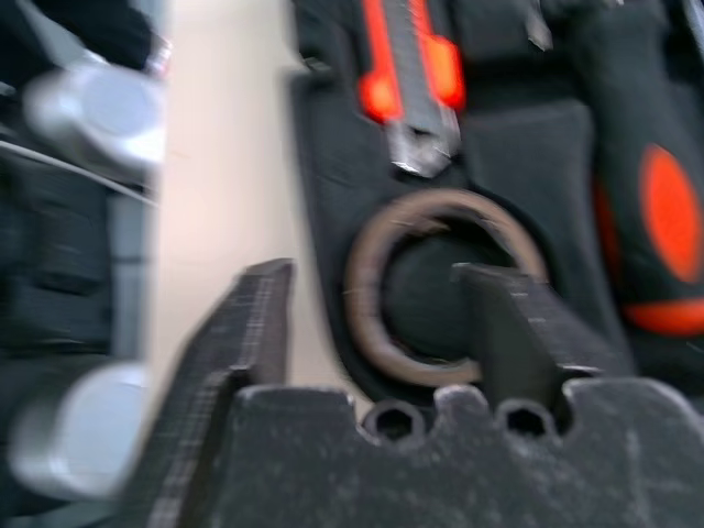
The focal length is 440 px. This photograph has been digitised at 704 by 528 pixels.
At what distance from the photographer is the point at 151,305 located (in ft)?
0.504

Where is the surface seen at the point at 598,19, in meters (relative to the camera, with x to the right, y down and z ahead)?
(0.071, -0.069, 0.125)

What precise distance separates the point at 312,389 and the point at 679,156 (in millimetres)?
111

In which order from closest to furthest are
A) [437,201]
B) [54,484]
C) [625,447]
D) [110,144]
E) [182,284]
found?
[625,447] < [437,201] < [182,284] < [54,484] < [110,144]

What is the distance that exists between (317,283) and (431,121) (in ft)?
0.190

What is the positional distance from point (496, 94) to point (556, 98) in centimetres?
1.7

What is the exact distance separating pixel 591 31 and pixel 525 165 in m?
0.046

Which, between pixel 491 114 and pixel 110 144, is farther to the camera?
pixel 110 144

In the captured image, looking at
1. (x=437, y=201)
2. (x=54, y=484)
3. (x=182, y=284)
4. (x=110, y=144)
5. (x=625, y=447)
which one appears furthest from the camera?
(x=110, y=144)

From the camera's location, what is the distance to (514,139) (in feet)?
0.402

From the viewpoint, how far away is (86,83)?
350 mm

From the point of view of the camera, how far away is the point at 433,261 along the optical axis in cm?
12.3

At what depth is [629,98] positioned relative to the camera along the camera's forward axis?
0.386ft

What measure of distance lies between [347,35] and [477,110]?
46 mm

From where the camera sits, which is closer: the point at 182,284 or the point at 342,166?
the point at 342,166

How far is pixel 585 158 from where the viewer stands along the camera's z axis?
0.117 m

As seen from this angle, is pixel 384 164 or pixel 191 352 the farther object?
pixel 384 164

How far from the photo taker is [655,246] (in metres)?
0.108

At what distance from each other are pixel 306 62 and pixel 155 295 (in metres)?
0.095

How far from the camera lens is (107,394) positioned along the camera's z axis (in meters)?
0.296

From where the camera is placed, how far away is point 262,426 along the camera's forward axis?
0.189 feet

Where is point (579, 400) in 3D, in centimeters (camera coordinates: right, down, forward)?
(3.3, 2.0, 6.2)

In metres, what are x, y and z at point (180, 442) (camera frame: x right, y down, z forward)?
(-0.025, 0.027, 0.063)
